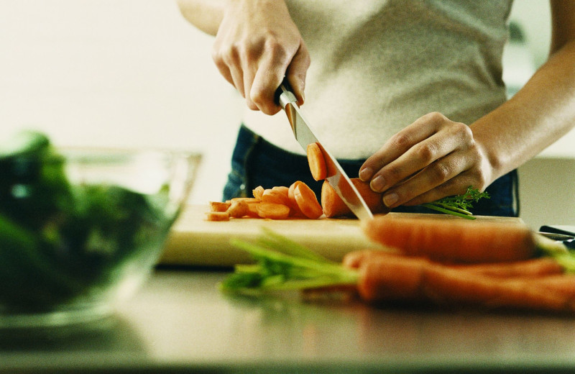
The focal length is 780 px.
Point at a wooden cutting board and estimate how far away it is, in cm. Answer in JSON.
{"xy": [306, 233], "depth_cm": 83.1}
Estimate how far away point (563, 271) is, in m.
0.65
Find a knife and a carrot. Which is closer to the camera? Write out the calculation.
Knife: pixel (330, 160), depth ≈ 108.0 cm
Carrot: pixel (474, 269), depth ≈ 64.8 cm
Comparison: 64.8 < 108.0
Closer: carrot
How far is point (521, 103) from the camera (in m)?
1.27
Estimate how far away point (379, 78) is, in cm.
137.1
